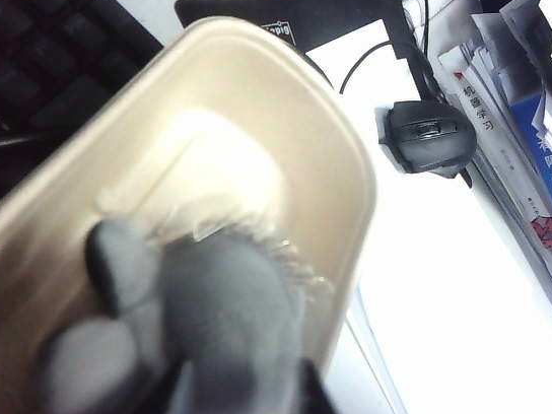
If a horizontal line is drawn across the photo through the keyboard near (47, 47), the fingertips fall below it.
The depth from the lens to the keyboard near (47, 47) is 17.2 cm.
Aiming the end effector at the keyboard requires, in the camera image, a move up.
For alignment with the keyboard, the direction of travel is left.
